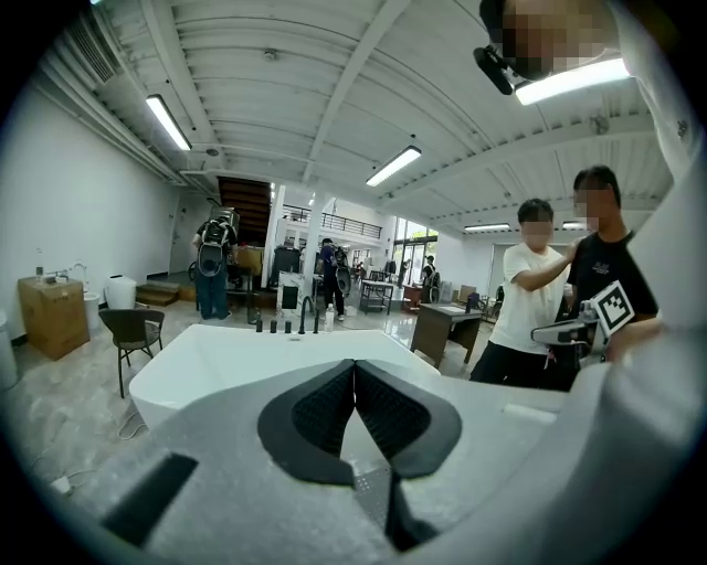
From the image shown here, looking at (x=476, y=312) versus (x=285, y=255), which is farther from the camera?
(x=285, y=255)

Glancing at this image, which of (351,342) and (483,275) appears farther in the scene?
(483,275)

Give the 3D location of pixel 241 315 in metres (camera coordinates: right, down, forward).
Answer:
(-2.106, 0.679, 2.691)

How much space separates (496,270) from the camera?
4.82 m

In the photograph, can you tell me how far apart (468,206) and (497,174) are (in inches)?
64.11

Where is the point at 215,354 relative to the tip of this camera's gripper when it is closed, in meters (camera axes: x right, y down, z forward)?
(-0.935, 0.456, 0.749)

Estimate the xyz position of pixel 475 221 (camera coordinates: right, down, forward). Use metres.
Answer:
(3.296, -1.576, 3.874)

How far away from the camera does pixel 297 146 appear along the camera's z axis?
2.20m

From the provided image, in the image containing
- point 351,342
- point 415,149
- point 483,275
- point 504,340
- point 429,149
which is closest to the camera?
point 504,340

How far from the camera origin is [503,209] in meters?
3.06

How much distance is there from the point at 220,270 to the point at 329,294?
193.1cm

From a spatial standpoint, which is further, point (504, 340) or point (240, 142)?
point (240, 142)

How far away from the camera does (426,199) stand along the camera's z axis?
377.1 centimetres

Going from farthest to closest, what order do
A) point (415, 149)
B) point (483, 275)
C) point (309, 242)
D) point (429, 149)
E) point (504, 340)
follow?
point (483, 275), point (309, 242), point (429, 149), point (415, 149), point (504, 340)

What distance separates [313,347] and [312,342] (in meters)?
0.03

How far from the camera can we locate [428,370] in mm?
869

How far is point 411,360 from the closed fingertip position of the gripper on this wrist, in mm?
1070

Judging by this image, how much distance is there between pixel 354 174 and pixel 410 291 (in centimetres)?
335.6

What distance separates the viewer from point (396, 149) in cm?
215.4

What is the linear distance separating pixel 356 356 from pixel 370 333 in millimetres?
237

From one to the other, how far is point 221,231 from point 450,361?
12.446 ft

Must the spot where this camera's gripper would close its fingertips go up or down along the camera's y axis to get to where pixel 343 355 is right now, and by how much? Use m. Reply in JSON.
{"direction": "down", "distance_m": 0.549}

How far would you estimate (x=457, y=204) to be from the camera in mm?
3659

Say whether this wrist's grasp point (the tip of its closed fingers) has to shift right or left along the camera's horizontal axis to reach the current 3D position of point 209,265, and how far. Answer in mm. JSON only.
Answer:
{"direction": "left", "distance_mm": 2239}

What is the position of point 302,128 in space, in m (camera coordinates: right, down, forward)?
(-0.744, -2.095, 1.796)

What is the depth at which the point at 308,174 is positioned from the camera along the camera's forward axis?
290.3cm

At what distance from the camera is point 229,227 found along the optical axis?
217.9cm
